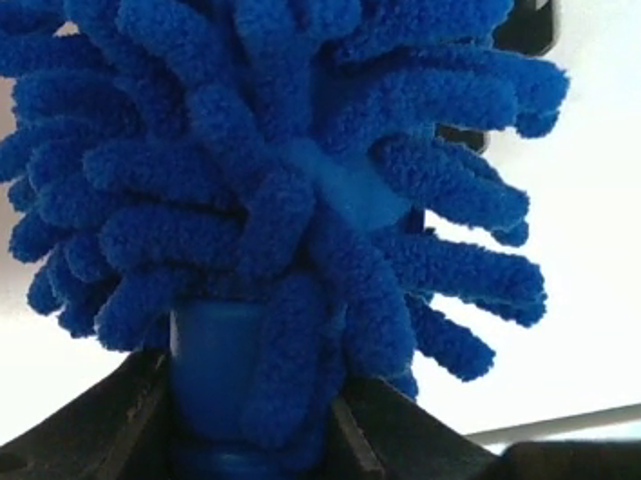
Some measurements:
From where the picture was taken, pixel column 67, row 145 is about 11.0 centimetres away.
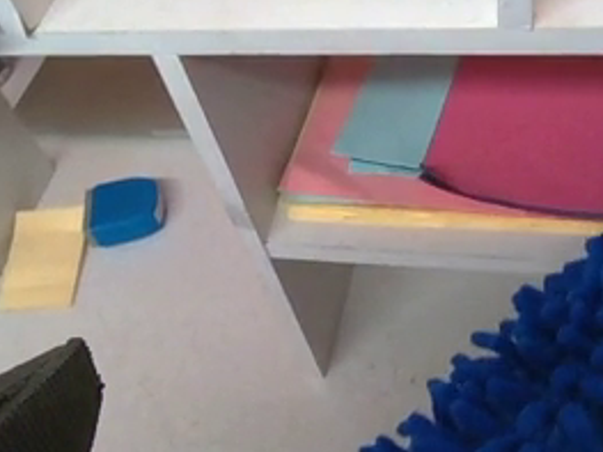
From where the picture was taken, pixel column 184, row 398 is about 53.0 centimetres away.
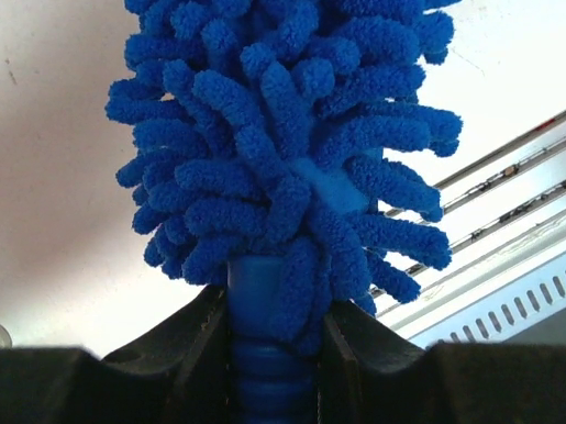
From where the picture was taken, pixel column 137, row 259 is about 31.5 centimetres away.
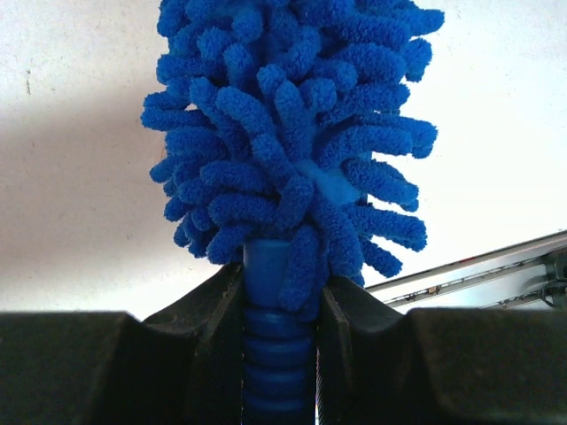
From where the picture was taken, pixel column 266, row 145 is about 9.7 centimetres away.
